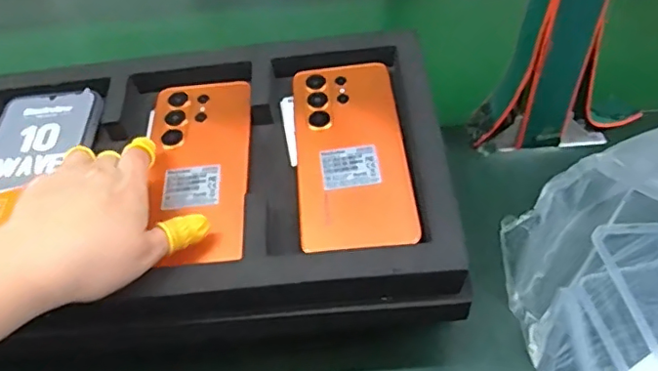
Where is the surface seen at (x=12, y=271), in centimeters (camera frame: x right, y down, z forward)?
(-14.9, 4.1, 25.9)

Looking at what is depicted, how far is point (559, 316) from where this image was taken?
42.1 cm

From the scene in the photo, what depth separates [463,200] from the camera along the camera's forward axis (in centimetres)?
52.9

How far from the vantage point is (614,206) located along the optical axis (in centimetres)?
48.0

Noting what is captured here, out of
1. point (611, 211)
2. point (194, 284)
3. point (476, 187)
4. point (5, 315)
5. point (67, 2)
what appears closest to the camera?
point (5, 315)

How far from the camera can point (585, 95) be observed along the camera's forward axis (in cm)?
50.1

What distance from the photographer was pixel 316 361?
0.412 meters

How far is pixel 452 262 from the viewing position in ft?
1.064

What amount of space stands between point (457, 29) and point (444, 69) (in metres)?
0.062

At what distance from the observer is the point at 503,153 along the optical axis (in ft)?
1.743

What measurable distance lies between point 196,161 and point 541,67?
296mm

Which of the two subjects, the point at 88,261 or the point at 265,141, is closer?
the point at 88,261

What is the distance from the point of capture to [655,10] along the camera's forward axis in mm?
874

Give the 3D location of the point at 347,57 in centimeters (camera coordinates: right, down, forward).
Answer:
(1.5, -10.5, 44.9)

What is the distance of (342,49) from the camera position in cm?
45.0

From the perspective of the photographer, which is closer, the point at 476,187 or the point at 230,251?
the point at 230,251

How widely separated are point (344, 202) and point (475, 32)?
550 millimetres

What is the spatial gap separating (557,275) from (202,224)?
0.933 ft

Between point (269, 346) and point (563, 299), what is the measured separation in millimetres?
230

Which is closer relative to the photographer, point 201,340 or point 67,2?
point 201,340

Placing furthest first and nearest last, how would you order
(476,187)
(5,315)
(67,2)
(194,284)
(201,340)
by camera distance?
(67,2) > (476,187) > (201,340) > (194,284) > (5,315)

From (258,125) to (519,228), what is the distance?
0.702ft

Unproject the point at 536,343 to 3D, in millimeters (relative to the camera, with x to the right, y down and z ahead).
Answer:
(155, 117, 410)
